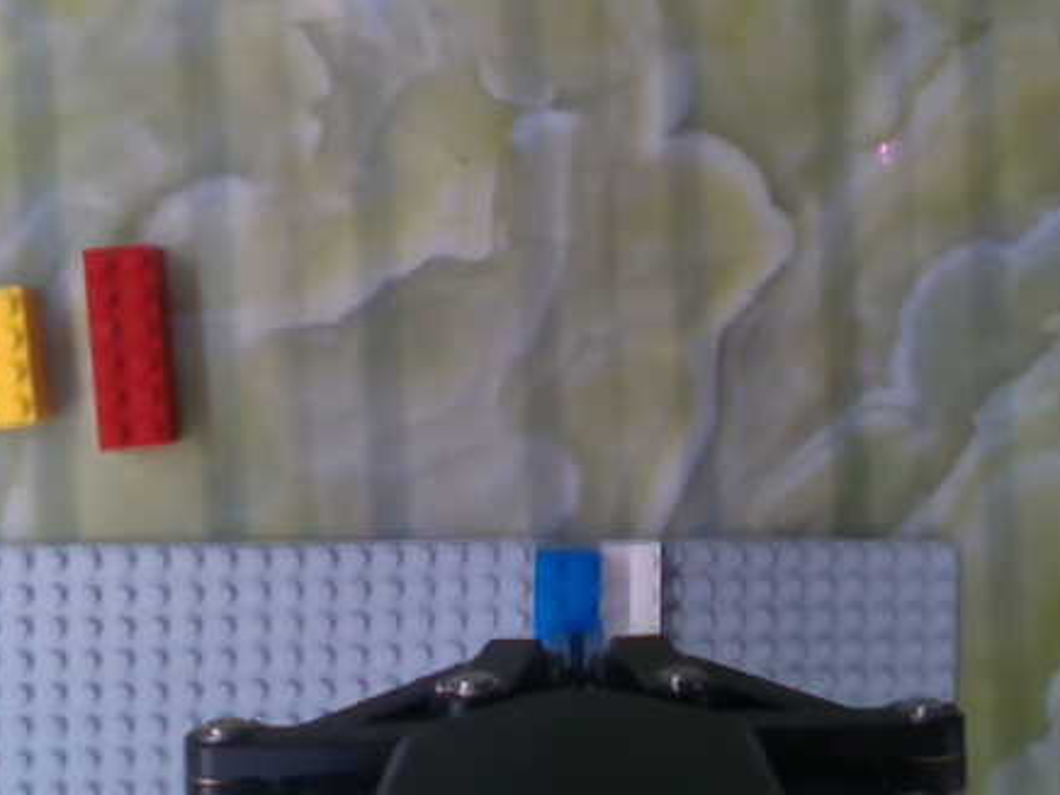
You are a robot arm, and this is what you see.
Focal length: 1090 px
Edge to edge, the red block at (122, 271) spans 17 millimeters.
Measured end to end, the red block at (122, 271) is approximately 46 millimeters.
